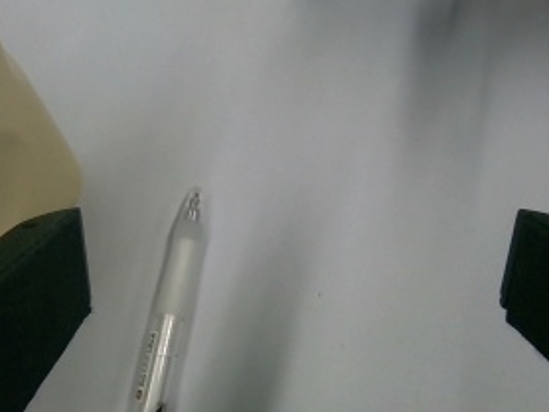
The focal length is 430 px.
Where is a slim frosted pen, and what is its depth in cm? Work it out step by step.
Position in the image: (174, 306)
Edge pixels: (152, 307), (190, 315)
Span in the image = sqrt((190 - 152)^2 + (315 - 307)^2) = 39 px
Physical span ≈ 1.5 cm
Distance from the camera = focal length * physical span / span in the image = 430 * 1.5 / 39 = 16.5 cm
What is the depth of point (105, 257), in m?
0.178
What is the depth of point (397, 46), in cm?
23.8
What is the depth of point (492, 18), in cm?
25.3
